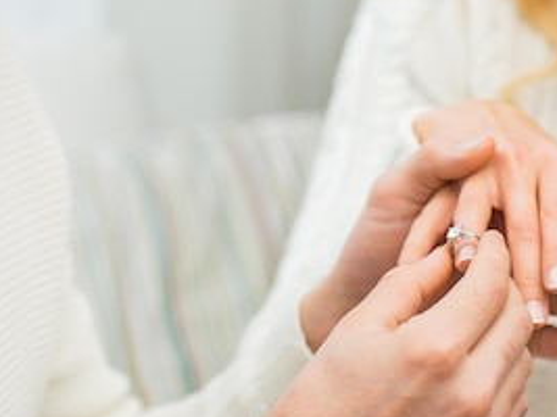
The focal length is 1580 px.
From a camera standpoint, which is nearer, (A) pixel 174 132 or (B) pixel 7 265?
(B) pixel 7 265

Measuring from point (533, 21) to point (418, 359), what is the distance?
2.16 ft

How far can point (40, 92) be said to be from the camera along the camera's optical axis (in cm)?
196

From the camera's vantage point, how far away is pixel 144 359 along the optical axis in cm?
182

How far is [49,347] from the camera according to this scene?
4.15 feet

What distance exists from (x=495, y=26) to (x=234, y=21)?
106cm

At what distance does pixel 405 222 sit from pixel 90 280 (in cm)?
69

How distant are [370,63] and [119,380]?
41 centimetres

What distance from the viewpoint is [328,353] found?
1.03 meters

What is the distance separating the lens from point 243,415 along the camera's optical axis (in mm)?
1278

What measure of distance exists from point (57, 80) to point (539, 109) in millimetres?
702

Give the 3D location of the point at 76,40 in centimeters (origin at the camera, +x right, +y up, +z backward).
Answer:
(-26, 22, -205)

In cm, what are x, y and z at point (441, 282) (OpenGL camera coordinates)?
(11, -5, -108)

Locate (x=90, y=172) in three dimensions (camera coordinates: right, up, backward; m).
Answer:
(-0.22, 0.04, -1.87)

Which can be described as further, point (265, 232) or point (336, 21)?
point (336, 21)

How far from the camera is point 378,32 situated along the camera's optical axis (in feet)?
5.14

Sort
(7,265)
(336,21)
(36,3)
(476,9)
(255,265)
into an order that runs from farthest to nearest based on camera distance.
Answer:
(336,21) > (36,3) > (255,265) > (476,9) > (7,265)

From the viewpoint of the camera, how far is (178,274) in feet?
6.23

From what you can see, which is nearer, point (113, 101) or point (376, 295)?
point (376, 295)

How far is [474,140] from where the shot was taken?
1178 mm

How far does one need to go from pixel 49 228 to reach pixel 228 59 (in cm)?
133

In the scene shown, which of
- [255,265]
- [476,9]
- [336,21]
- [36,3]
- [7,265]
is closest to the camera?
[7,265]

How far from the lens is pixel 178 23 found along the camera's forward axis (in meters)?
2.52
